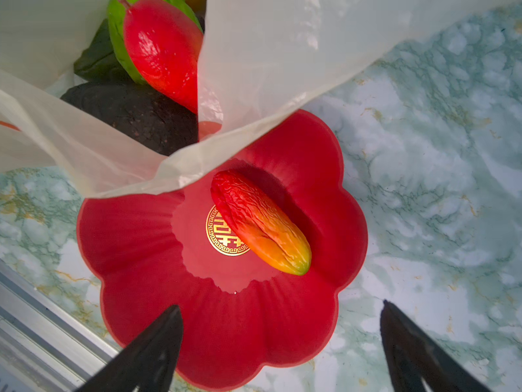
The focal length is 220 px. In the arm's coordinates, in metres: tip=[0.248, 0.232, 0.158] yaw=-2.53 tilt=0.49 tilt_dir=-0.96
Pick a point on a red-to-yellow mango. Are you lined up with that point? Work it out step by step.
Red-to-yellow mango: at (261, 223)
Spot straight below the gripper: (277, 253)
Offset right in the image ~ -0.014 m
Offset up in the image ~ 0.025 m
Image right, in the arm's axes = (cos(yaw), sin(yaw)) = (cos(-2.53), sin(-2.53)) = (-0.819, -0.574)
Image up, in the arm's axes = (-sin(yaw), cos(yaw)) = (0.574, -0.819)
Move = offset right * image right + offset up * image up = -0.014 * (-0.819, -0.574) + 0.025 * (0.574, -0.819) = (0.026, -0.012) m
New position = tip + move = (0.248, 0.232) + (0.026, -0.012) = (0.274, 0.220) m
Distance to move = sqrt(0.026**2 + (-0.012)**2) = 0.029 m
Lined up (within 0.02 m)? 0.029 >= 0.02, so no
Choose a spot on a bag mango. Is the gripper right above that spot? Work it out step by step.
Bag mango: at (163, 51)
Spot straight below the gripper: (277, 253)
Offset right in the image ~ -0.066 m
Offset up in the image ~ 0.128 m
Image right, in the arm's axes = (cos(yaw), sin(yaw)) = (cos(-2.53), sin(-2.53)) = (-0.819, -0.574)
Image up, in the arm's axes = (-sin(yaw), cos(yaw)) = (0.574, -0.819)
Move = offset right * image right + offset up * image up = -0.066 * (-0.819, -0.574) + 0.128 * (0.574, -0.819) = (0.128, -0.067) m
New position = tip + move = (0.248, 0.232) + (0.128, -0.067) = (0.376, 0.165) m
Distance to move = sqrt(0.128**2 + (-0.067)**2) = 0.144 m
Lined up (within 0.02 m)? 0.144 >= 0.02, so no
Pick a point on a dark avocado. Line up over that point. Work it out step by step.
Dark avocado: at (139, 115)
Spot straight below the gripper: (277, 253)
Offset right in the image ~ -0.095 m
Offset up in the image ~ 0.101 m
Image right, in the arm's axes = (cos(yaw), sin(yaw)) = (cos(-2.53), sin(-2.53)) = (-0.819, -0.574)
Image up, in the arm's axes = (-sin(yaw), cos(yaw)) = (0.574, -0.819)
Move = offset right * image right + offset up * image up = -0.095 * (-0.819, -0.574) + 0.101 * (0.574, -0.819) = (0.136, -0.028) m
New position = tip + move = (0.248, 0.232) + (0.136, -0.028) = (0.384, 0.204) m
Distance to move = sqrt(0.136**2 + (-0.028)**2) = 0.139 m
Lined up already (within 0.02 m)? 0.139 >= 0.02, so no
